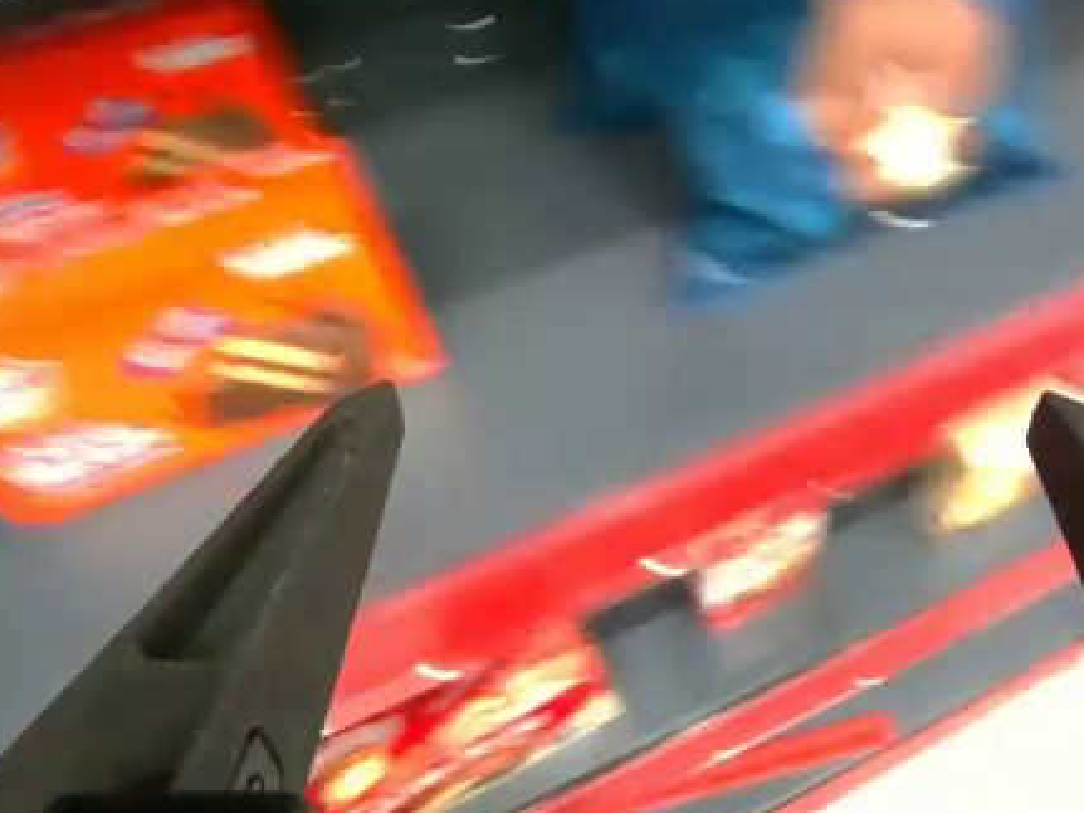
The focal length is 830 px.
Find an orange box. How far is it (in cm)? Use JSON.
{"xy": [114, 263], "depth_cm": 29.1}
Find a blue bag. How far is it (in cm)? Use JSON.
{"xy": [793, 112], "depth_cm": 34.1}
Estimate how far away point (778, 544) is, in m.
0.67
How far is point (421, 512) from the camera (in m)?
0.34
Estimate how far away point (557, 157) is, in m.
0.47
